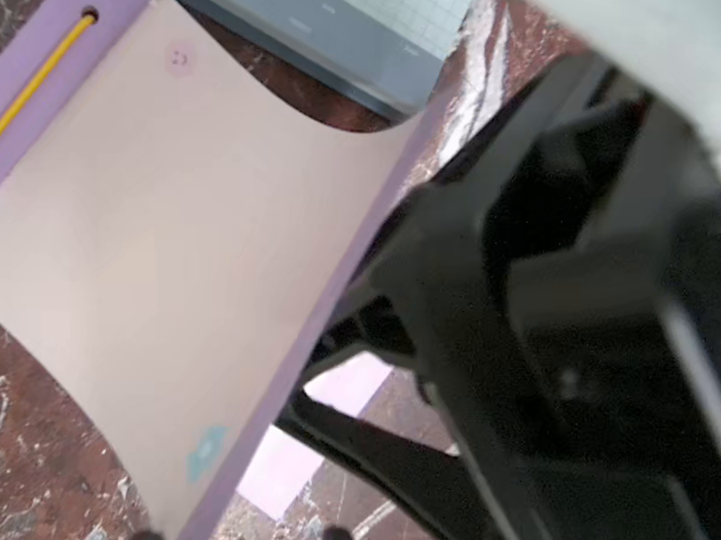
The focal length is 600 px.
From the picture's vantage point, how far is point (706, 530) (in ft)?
0.205

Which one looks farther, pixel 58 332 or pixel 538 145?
pixel 58 332

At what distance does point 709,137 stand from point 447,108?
14.2 cm

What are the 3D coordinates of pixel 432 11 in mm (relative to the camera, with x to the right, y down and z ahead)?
(20, -73, 182)

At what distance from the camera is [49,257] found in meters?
0.157

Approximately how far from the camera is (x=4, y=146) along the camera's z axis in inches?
5.41

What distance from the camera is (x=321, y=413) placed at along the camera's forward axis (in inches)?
5.28

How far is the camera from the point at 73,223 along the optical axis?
15.7cm

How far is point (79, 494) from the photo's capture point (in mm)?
180

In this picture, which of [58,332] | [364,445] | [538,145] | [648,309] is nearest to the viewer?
[648,309]

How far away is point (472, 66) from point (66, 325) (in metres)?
0.152

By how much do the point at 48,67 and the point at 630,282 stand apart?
13.9 centimetres

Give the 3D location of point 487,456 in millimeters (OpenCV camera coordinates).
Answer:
(15, 22, 85)

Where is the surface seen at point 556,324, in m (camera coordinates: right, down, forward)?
(0.017, 0.004, 0.059)

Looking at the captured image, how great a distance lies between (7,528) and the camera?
173mm

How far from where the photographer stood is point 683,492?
6.1 centimetres

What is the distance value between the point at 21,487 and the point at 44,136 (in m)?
0.102

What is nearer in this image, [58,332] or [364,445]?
[364,445]

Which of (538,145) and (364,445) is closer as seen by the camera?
(538,145)

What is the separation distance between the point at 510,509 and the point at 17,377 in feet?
0.472

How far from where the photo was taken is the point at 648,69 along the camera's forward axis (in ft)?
0.224

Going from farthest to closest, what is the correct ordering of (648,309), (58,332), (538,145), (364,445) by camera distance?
(58,332) → (364,445) → (538,145) → (648,309)

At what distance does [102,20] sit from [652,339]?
140 mm
